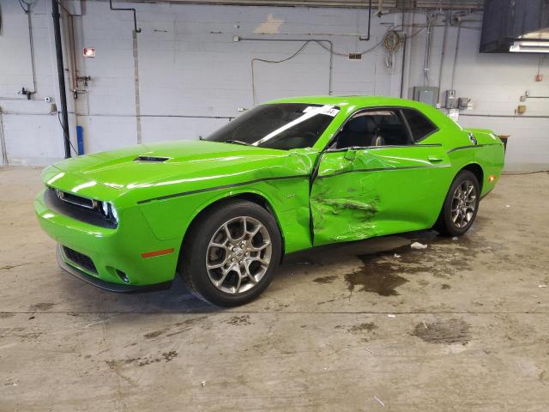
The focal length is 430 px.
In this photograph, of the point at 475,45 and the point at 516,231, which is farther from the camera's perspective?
the point at 475,45

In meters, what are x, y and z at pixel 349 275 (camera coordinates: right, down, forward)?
(0.59, 0.55, 3.38)

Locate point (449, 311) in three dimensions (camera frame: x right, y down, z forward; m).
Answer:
(1.13, 0.68, 2.79)

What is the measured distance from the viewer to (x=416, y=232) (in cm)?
463

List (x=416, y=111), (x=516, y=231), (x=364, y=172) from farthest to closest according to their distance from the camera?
(x=516, y=231) → (x=416, y=111) → (x=364, y=172)

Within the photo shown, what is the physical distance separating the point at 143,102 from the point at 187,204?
25.2ft

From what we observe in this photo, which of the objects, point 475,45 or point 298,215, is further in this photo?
point 475,45

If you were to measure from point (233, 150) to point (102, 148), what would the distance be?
7.61 m

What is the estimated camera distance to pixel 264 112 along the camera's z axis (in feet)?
12.3

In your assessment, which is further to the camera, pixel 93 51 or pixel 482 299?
pixel 93 51

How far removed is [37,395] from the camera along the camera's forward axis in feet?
6.45

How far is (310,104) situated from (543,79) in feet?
27.8

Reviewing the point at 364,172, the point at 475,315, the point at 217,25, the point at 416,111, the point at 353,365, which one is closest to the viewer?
the point at 353,365

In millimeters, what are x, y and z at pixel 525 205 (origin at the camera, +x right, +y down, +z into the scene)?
(3543, -6, 6066)

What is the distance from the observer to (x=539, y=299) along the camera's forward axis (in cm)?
298

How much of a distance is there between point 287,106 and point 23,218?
356cm

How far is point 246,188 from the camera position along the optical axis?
2699 millimetres

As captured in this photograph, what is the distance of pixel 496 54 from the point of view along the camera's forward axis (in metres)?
9.40

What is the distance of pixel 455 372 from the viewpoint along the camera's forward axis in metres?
2.14

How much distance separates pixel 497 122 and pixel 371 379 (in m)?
9.28

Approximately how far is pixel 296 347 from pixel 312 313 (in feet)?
1.39

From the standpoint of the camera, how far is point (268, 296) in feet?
9.85

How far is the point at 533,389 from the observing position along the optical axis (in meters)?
2.01
